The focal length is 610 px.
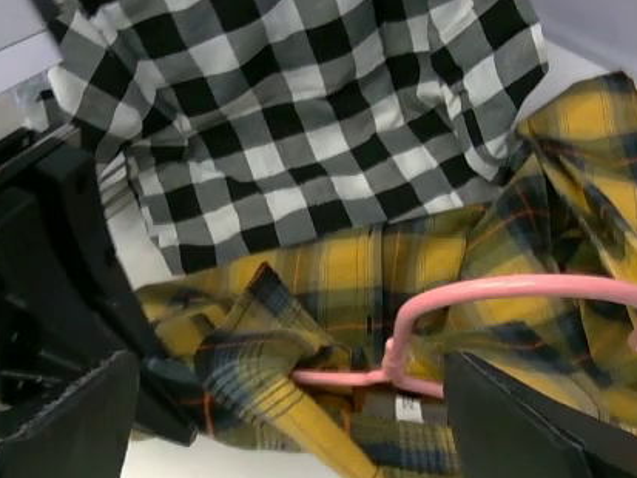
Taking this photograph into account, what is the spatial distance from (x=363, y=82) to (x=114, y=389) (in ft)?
1.968

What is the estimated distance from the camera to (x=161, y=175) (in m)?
0.700

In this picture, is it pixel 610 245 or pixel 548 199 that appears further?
pixel 548 199

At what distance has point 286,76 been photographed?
670mm

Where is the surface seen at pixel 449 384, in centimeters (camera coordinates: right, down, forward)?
(3.3, 3.7, 15.2)

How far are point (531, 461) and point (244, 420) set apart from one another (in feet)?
0.425

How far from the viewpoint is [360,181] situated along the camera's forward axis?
0.691m

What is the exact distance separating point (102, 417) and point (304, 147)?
60.5 centimetres

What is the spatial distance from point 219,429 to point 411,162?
511mm

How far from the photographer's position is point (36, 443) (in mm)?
92

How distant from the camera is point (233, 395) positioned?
197 millimetres

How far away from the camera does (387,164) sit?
2.287ft

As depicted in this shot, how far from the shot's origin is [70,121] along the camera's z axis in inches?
23.03

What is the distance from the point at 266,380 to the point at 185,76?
515 millimetres

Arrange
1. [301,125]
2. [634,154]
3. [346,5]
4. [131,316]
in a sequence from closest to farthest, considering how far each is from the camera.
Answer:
[131,316] < [634,154] < [346,5] < [301,125]

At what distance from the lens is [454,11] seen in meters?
0.640

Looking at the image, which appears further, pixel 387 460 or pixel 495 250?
pixel 495 250

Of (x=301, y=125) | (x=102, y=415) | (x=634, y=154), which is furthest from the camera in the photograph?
(x=301, y=125)

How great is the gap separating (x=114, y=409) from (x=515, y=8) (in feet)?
1.947

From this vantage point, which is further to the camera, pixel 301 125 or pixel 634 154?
pixel 301 125

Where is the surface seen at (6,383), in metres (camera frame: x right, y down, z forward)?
(-0.119, 0.055, 0.221)

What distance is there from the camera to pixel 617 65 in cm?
72.5

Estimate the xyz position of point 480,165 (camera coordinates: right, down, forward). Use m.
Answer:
(0.169, -0.076, 0.646)
